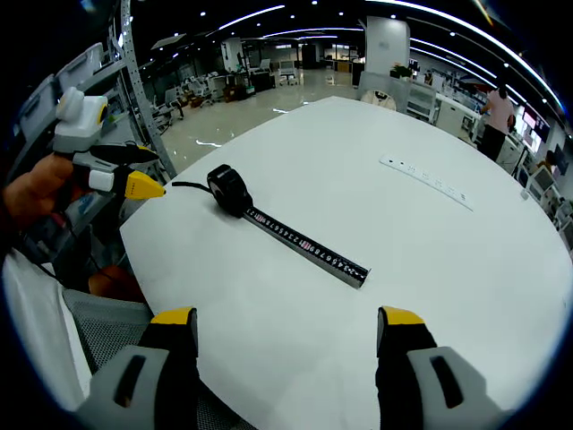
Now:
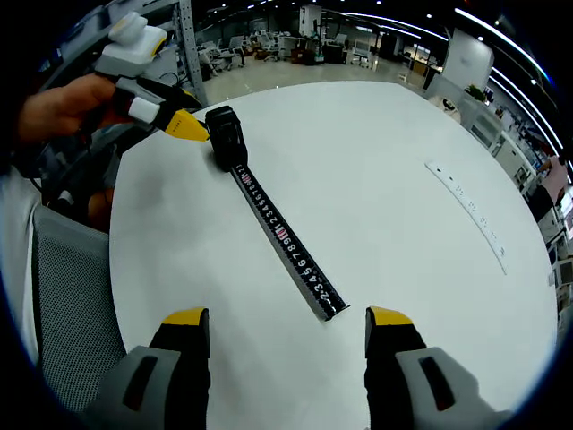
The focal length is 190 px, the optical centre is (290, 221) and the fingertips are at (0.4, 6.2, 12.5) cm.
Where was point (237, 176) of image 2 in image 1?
[251, 218]
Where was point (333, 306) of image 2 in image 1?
[361, 275]
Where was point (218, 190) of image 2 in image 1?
[240, 233]
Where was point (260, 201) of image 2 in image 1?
[280, 230]
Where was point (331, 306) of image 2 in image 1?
[360, 275]
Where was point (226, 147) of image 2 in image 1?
[236, 199]
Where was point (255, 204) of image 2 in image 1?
[277, 234]
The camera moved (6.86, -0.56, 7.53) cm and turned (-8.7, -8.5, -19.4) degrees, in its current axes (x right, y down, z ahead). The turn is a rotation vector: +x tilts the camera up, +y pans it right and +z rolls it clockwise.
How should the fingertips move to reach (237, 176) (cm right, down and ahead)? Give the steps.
Match in image 1: (251, 218)
Lens distortion: small
With the camera's turn undone = (251, 218) rotated by (8.7, 8.5, 19.4) degrees = (287, 182)
Parallax in x = 287 - 237 = 50 px
Pixels from centre = 287 - 290 = -3 px
Depth = (focal length * move right - pixels from centre * move ahead) / parallax = (190 * 6.86 - (-3) * 7.53) / 50 = (1303.4 - (-22.59)) / 50 = 1325.99 / 50 = 26.5 cm
Right of the camera ≈ -7.6 cm
Down from the camera ≈ -6.4 cm
Offset = (right, down, depth) - fingertips = (-7.6, -6.4, 26.5) - (0.4, 6.2, 12.5) = (-8.0, -12.6, 14.0) cm
If I closed now, would that point be between the fingertips? no
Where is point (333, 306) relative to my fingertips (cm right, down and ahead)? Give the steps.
Match in image 1: (361, 275)
Lens distortion: small
With the camera's turn undone = (361, 275) rotated by (8.7, 8.5, 19.4) degrees = (373, 273)
Parallax in x = 373 - 333 = 40 px
Pixels from centre = 373 - 290 = 83 px
Depth = (focal length * move right - pixels from centre * move ahead) / parallax = (190 * 6.86 - 83 * 7.53) / 40 = (1303.4 - 624.99) / 40 = 678.41 / 40 = 17.0 cm
Right of the camera ≈ 4.2 cm
Down from the camera ≈ 8.4 cm
Offset = (right, down, depth) - fingertips = (4.2, 8.4, 17.0) - (0.4, 6.2, 12.5) = (3.8, 2.2, 4.5) cm
If I closed now, would that point be between the fingertips? no
